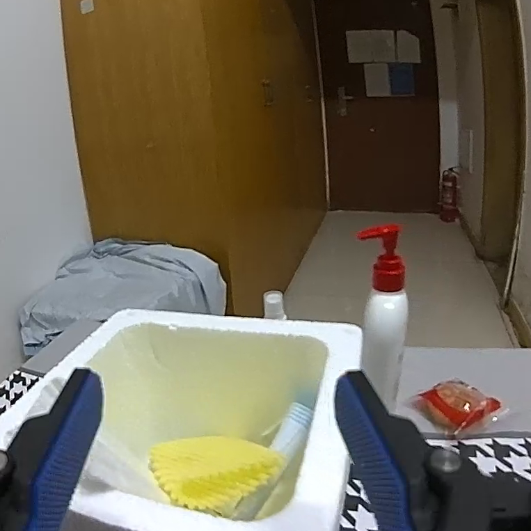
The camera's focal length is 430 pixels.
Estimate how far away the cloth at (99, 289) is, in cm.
147.9
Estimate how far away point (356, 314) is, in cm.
206.2
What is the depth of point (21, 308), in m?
1.350
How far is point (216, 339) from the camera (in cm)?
28.3
